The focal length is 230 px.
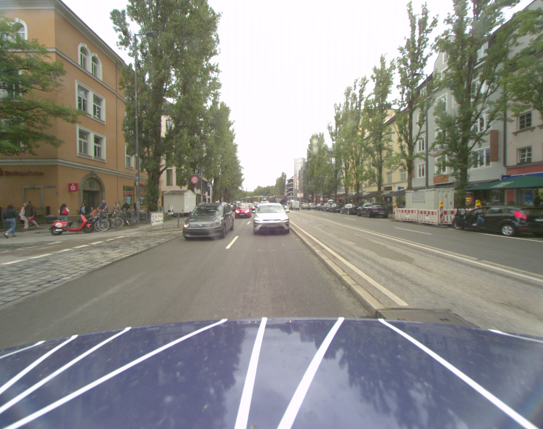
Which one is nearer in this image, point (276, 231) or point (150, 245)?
point (150, 245)

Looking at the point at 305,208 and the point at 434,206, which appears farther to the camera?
the point at 305,208

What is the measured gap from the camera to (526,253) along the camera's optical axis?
313 inches

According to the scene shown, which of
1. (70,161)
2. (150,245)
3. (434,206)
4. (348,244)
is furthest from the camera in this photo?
(70,161)

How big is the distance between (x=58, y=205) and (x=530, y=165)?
38.3m

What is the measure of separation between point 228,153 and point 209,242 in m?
35.3

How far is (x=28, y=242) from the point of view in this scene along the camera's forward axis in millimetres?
10031

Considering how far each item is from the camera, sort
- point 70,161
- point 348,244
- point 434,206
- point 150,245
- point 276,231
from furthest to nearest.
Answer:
1. point 70,161
2. point 434,206
3. point 276,231
4. point 150,245
5. point 348,244

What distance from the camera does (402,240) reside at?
10.2 metres

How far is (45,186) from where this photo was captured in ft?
54.7

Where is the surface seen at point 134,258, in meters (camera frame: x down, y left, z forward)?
(1.41, 4.45, 7.33)

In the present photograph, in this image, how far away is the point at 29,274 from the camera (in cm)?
547

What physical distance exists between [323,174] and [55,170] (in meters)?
57.0

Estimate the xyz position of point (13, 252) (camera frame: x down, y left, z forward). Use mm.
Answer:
(1375, 9305, 7987)

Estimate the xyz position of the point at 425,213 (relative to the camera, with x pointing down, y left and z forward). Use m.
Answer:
(-0.09, -10.74, 16.19)

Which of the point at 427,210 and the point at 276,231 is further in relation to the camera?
the point at 427,210

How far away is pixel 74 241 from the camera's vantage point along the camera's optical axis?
33.4ft

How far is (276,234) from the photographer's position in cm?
1210

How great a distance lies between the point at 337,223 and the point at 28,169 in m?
23.9

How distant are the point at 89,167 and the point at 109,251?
643 inches

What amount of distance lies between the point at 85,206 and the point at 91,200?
379cm

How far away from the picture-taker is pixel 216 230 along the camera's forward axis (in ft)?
32.0

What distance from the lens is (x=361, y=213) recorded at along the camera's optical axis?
2593 centimetres
